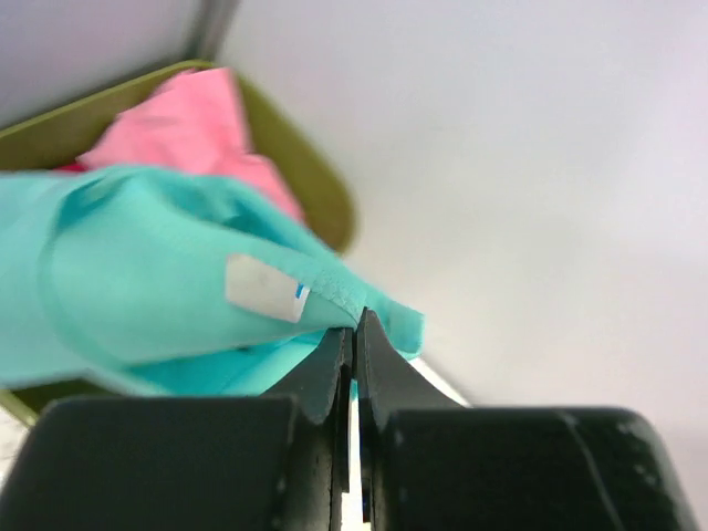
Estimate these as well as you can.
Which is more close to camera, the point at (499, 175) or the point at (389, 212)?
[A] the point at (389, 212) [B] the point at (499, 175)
B
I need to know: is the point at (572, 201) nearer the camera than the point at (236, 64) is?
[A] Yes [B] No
A
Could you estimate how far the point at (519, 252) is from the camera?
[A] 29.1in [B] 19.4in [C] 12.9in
B
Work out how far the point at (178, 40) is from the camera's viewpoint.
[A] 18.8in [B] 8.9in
A
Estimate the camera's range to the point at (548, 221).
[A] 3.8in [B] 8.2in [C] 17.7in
C
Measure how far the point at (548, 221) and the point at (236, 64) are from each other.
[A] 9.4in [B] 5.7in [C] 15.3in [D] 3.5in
C
